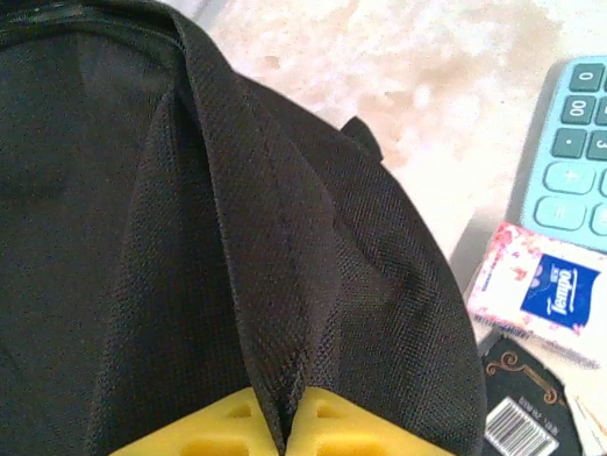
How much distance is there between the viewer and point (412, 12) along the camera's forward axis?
1.159ft

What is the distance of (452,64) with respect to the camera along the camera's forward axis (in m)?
0.328

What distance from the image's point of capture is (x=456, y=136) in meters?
0.310

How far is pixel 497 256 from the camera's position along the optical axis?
251 mm

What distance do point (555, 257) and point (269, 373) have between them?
0.212 metres

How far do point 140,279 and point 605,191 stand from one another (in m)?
0.250

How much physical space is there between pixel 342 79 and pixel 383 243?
0.786 ft

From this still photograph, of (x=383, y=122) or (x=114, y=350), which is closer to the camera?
(x=114, y=350)

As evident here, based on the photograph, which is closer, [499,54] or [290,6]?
[499,54]

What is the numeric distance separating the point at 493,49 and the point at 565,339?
0.199 m

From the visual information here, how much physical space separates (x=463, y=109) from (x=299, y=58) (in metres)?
0.138

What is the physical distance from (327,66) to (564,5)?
0.533 ft

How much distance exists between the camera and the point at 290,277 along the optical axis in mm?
92

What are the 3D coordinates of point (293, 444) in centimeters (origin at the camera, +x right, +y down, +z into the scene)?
(-0.1, 3.3, 6.8)

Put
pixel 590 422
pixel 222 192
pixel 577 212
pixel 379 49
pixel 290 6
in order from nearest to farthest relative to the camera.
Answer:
pixel 222 192
pixel 590 422
pixel 577 212
pixel 379 49
pixel 290 6

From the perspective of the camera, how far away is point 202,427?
0.236ft

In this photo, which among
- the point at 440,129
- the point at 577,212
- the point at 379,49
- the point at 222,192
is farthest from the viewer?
the point at 379,49

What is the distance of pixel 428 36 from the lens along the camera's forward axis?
34.2 centimetres

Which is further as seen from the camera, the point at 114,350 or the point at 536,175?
the point at 536,175

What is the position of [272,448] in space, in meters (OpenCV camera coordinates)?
(-0.005, 0.033, 0.067)

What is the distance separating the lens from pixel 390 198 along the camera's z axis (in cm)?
15.3

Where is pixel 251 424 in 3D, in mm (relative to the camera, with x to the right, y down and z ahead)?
(-9, 33, 74)

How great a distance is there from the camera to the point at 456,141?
0.309m
